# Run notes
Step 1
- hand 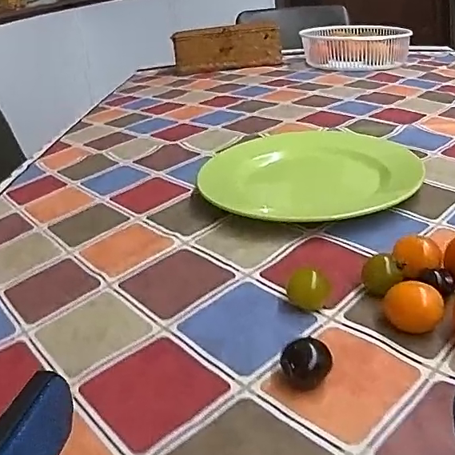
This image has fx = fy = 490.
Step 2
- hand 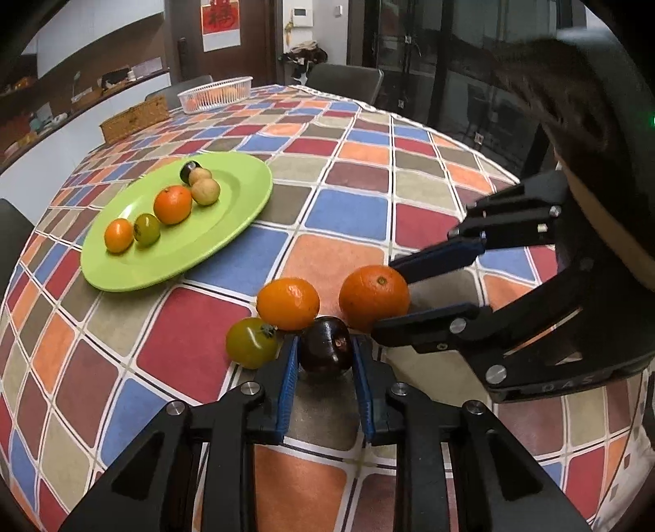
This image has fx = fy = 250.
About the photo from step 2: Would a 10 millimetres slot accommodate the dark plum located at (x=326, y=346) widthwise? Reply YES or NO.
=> NO
